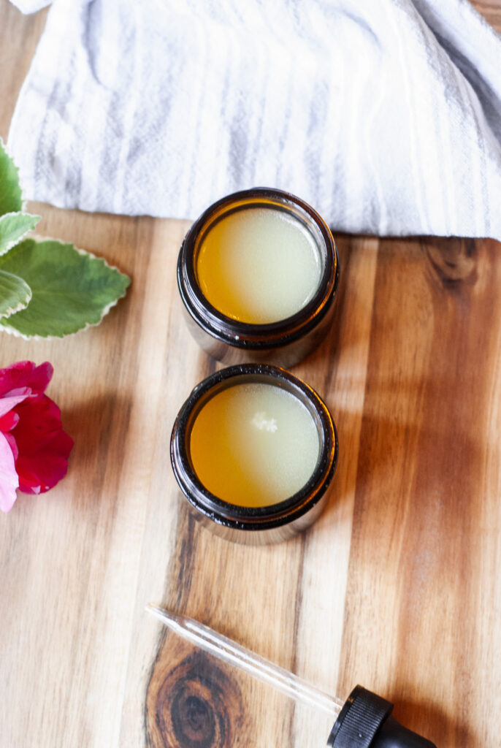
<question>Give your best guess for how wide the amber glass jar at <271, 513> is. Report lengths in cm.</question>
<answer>5.1 centimeters, roughly.</answer>
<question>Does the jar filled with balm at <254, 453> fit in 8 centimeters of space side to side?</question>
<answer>Yes</answer>
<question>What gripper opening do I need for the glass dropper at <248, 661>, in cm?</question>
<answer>Around 0.6 centimeters, I'd say.</answer>
